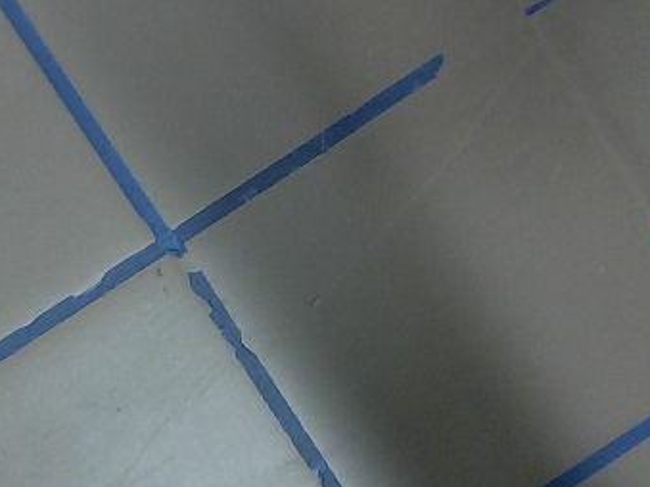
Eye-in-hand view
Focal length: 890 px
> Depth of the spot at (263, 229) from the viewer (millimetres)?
499
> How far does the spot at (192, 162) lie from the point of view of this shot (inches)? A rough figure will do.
20
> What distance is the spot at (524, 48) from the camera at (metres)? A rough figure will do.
0.50
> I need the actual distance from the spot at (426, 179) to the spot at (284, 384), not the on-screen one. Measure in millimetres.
141
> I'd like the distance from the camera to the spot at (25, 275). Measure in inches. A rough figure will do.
19
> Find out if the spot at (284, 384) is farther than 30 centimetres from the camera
yes
